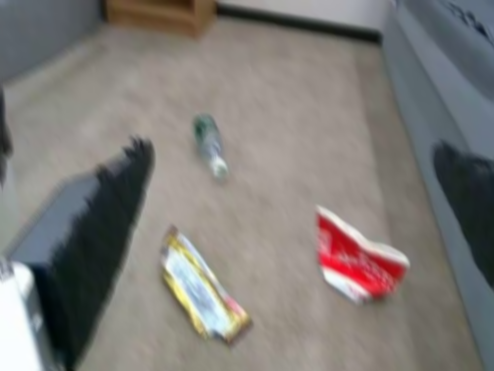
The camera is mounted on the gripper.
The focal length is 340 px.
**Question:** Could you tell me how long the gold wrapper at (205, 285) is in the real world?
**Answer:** approximately 17.9 centimeters

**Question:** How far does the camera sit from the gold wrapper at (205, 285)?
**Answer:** approximately 56.5 centimeters

